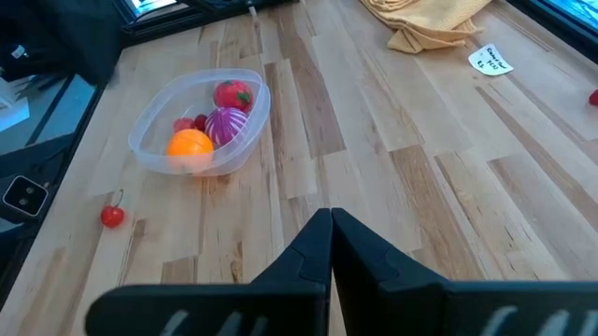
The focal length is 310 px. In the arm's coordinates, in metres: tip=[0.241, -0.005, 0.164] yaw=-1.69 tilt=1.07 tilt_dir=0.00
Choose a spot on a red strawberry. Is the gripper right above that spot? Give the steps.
Red strawberry: at (233, 95)
Where the gripper would land: (365, 333)
Offset right in the image ≈ -0.132 m
Offset up in the image ≈ 0.269 m
Image right, in the arm's axes = (cos(yaw), sin(yaw)) = (cos(-1.69), sin(-1.69)) = (-0.119, -0.993)
Image up, in the arm's axes = (-sin(yaw), cos(yaw)) = (0.993, -0.119)
Move = offset right · image right + offset up · image up = -0.132 · (-0.119, -0.993) + 0.269 · (0.993, -0.119) = (0.283, 0.099) m
New position = tip + move = (0.241, -0.005) + (0.283, 0.099) = (0.524, 0.094) m
Distance to move = √(0.283² + 0.099²) = 0.300 m
Lined up (within 0.02 m)? 0.300 ≥ 0.02, so no
